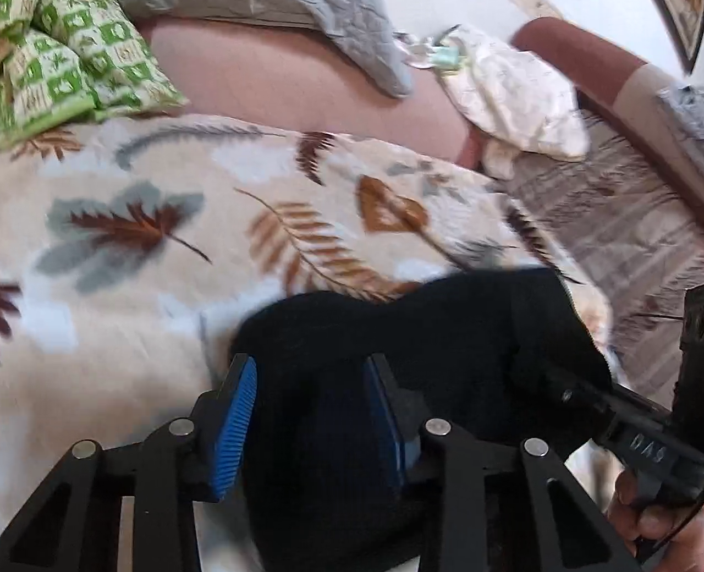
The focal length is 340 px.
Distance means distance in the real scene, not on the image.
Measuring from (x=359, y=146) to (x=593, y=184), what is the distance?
473 millimetres

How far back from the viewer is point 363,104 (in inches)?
20.77

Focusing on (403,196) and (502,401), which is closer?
(502,401)

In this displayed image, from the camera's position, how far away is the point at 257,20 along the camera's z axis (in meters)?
0.379

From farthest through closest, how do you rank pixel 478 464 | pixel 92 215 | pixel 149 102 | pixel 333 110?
pixel 333 110 > pixel 149 102 > pixel 92 215 > pixel 478 464

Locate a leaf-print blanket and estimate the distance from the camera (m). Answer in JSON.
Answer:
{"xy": [105, 243], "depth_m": 0.212}

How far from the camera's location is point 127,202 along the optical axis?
249 millimetres

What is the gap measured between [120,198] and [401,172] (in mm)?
399

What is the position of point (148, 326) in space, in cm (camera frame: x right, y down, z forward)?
(-13.1, 2.8, 19.1)

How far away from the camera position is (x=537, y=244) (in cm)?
50.5

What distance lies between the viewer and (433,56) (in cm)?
53.6

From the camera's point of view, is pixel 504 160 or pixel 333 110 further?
pixel 504 160

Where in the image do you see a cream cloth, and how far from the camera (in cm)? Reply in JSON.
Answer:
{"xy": [518, 96], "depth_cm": 57.0}

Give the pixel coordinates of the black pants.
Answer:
(436, 331)

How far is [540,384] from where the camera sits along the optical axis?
0.501 ft

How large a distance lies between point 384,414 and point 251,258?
210 mm

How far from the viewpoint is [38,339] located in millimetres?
141

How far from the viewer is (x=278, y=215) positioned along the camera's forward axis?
32.2cm

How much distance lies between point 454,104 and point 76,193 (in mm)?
659

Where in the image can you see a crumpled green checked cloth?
(13,41)

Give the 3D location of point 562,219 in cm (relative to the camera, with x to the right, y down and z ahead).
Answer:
(40.8, -12.0, 55.1)
